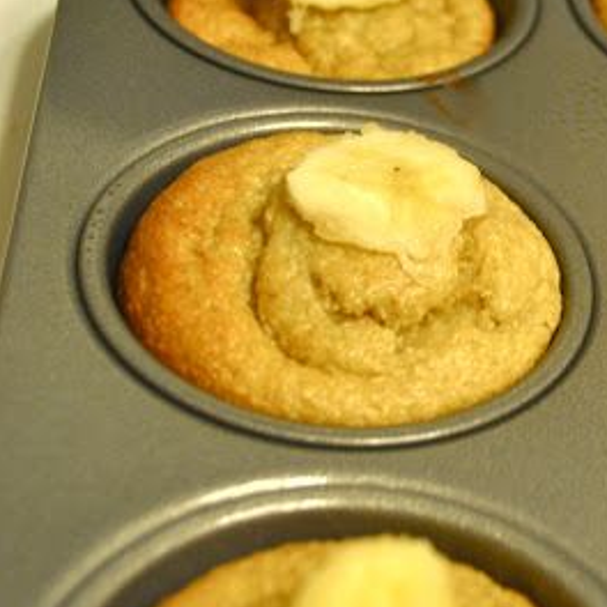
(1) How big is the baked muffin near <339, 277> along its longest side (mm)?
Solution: 61
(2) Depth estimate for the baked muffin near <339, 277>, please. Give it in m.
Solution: 0.360
